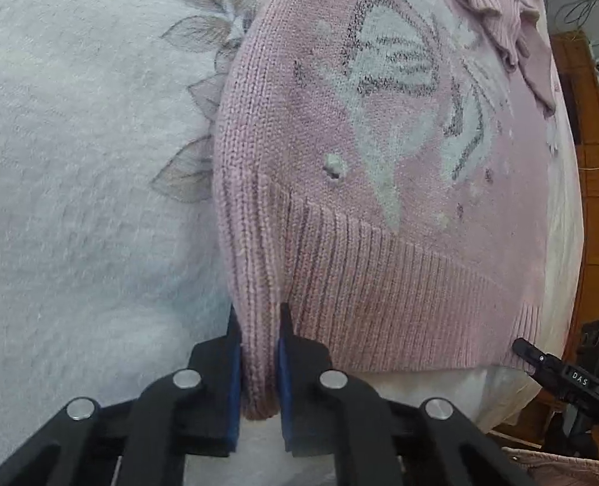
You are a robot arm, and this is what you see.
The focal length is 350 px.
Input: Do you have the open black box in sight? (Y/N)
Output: N.
Input: Please report the distance between the lens and the pink knitted sweater at (x=397, y=178). Answer in mm. Leave out the unit.
Output: 174
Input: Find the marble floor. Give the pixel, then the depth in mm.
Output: Not in the image.
